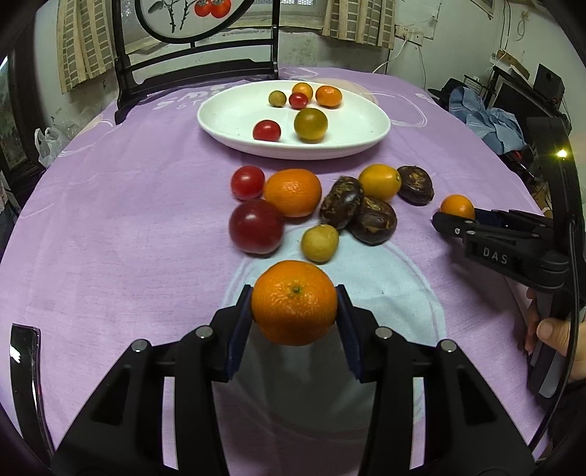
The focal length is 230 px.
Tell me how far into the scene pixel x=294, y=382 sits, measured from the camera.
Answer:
~109 mm
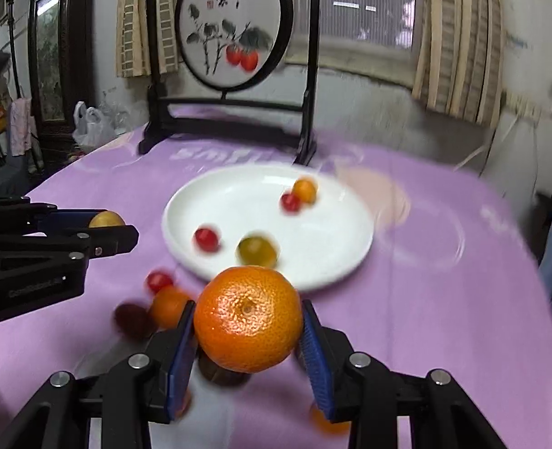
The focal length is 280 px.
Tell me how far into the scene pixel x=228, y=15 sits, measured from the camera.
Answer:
~395 mm
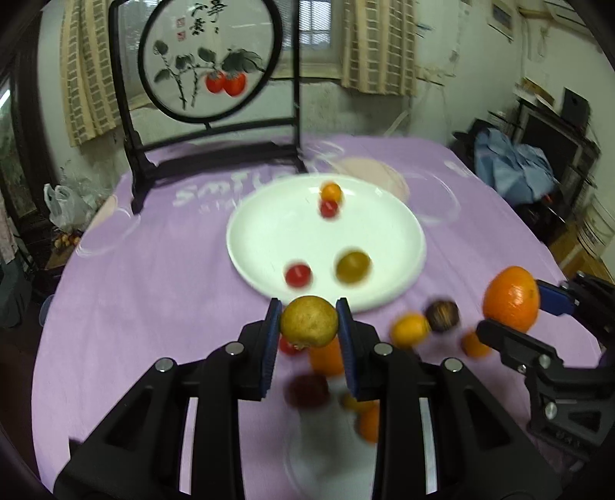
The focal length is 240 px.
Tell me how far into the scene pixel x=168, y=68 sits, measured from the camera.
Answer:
~289 mm
